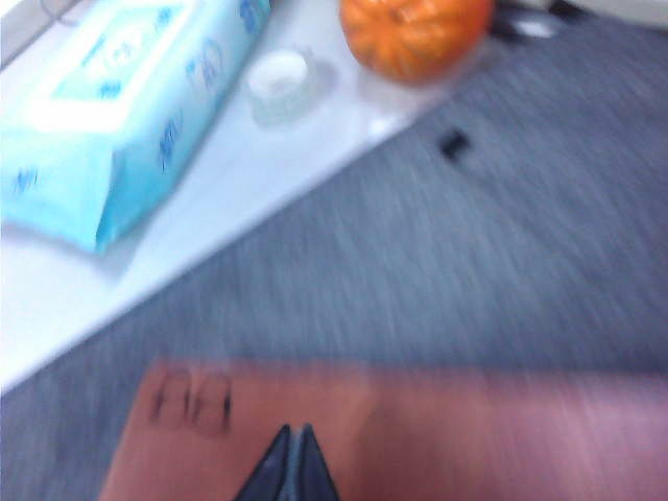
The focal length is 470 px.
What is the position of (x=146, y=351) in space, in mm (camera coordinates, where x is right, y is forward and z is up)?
(-79, 194, -42)

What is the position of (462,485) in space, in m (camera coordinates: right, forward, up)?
(0.027, 0.106, -0.052)

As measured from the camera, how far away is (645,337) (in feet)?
0.451

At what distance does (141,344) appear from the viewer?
0.643 feet

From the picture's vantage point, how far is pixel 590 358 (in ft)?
0.458

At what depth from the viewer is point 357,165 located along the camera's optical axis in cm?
21.0

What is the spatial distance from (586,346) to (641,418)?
0.142ft

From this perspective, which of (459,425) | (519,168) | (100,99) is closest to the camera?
(459,425)

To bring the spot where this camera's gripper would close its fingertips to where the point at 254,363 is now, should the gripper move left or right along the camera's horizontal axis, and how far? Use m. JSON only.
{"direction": "left", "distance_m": 0.023}

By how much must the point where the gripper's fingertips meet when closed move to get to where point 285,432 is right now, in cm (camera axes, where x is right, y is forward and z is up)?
(-0.2, -0.3, 0.2)

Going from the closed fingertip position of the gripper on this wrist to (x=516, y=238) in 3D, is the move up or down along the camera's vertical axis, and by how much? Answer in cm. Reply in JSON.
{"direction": "up", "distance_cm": 4.1}

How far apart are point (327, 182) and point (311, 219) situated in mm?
20

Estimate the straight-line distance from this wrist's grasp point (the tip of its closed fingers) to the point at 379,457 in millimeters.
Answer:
30

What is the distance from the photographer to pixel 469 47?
0.780 feet

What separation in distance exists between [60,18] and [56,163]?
0.273 m

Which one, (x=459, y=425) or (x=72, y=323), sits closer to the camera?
(x=459, y=425)

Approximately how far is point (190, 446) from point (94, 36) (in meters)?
0.287

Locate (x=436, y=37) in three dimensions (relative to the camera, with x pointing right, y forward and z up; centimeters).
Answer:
(4.6, 22.6, 10.0)

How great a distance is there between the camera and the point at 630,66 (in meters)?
0.191

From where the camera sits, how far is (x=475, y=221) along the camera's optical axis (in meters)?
0.176

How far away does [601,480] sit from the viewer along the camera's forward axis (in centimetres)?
9.7

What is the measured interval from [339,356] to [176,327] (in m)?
0.072

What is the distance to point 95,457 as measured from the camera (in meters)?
0.178

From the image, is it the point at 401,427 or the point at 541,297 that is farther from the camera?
the point at 541,297

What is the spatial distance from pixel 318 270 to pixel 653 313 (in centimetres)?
11.2

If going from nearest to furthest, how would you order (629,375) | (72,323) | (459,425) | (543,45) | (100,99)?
1. (459,425)
2. (629,375)
3. (543,45)
4. (72,323)
5. (100,99)
